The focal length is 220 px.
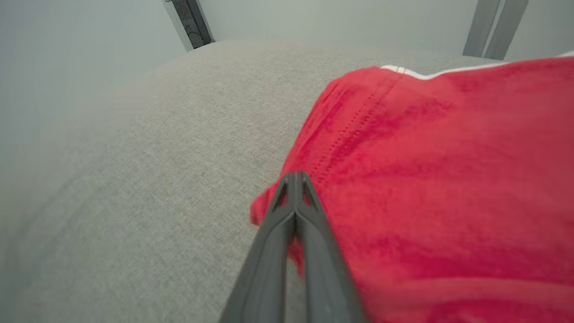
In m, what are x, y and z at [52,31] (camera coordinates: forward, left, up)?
(0.501, 0.572, 0.317)

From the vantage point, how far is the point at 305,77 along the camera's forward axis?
0.259m

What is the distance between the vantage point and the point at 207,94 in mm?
269

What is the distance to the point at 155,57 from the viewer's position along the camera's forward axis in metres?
0.738

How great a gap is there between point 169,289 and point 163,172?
0.099m

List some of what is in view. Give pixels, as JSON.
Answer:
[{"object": "red fabric", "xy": [426, 180]}]

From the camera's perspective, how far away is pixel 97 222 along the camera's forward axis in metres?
0.169

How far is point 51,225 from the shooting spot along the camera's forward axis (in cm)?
18.4

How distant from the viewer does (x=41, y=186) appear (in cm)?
22.6

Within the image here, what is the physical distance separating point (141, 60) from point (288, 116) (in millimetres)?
749

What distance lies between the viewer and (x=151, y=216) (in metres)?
0.159

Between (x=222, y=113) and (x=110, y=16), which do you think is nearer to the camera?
(x=222, y=113)

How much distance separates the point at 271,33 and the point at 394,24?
419 millimetres

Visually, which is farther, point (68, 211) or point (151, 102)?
point (151, 102)

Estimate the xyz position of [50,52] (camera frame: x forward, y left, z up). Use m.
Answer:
(0.516, 0.587, 0.271)

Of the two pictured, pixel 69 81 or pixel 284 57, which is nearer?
pixel 284 57

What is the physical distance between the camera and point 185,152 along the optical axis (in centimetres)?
20.0

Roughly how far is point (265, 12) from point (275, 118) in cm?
69.8
